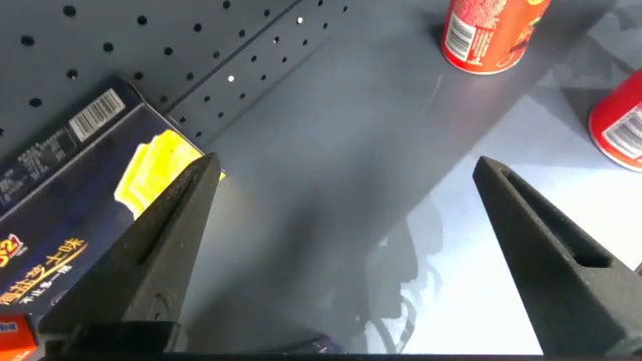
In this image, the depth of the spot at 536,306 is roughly 87 mm.
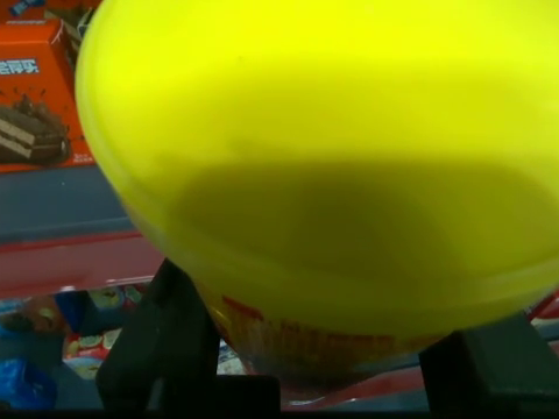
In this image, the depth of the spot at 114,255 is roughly 253 mm.
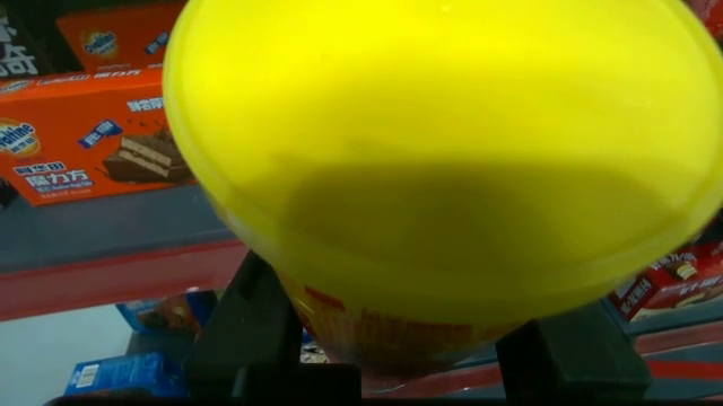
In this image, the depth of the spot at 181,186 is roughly 322 mm.
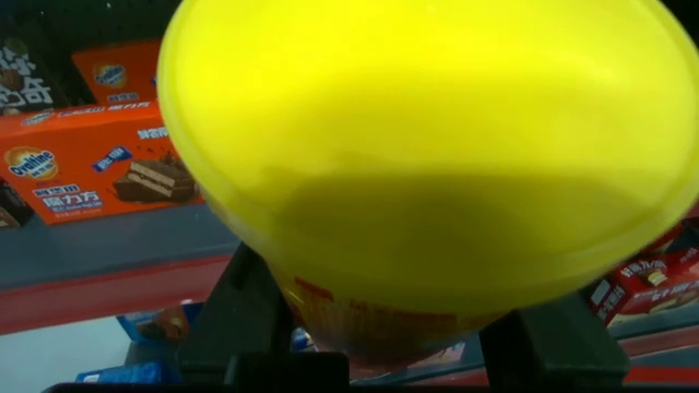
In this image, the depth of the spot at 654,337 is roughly 660 mm.
